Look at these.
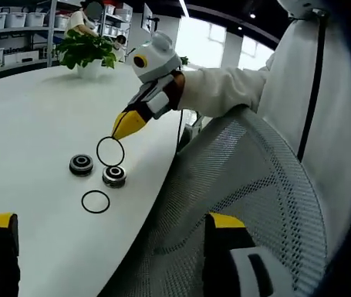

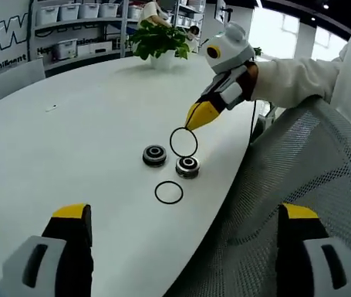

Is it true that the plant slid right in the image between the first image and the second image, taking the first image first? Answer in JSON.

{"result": "yes"}

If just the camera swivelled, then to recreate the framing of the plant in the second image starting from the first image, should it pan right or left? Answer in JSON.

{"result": "left"}

